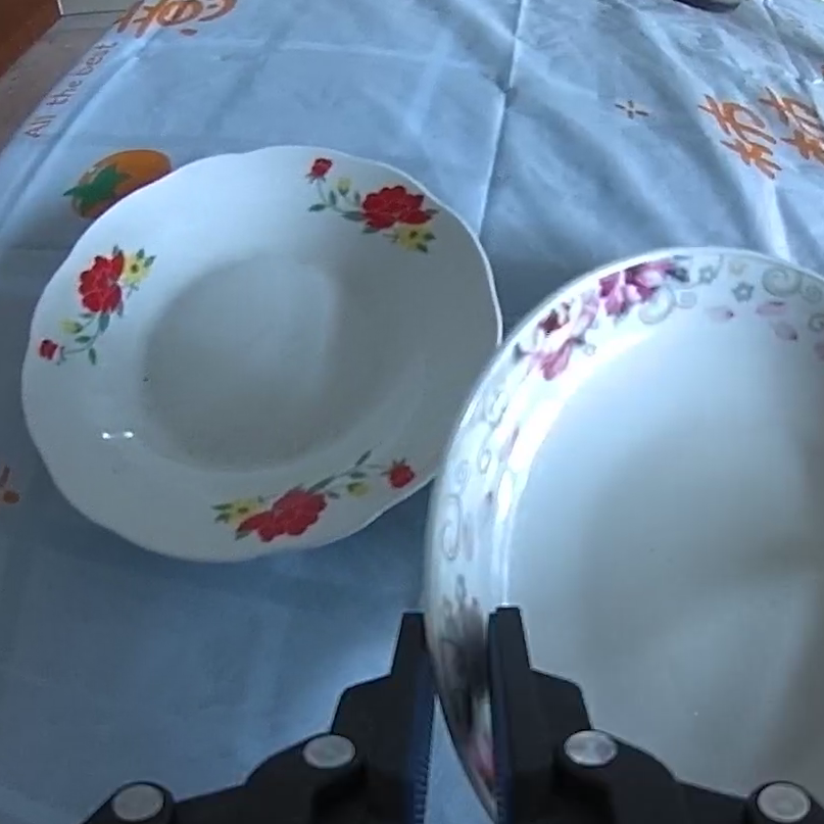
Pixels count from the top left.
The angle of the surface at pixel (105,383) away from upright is 55°.
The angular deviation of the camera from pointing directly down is 26°.
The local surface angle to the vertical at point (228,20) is 90°.
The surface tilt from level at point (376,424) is 31°.
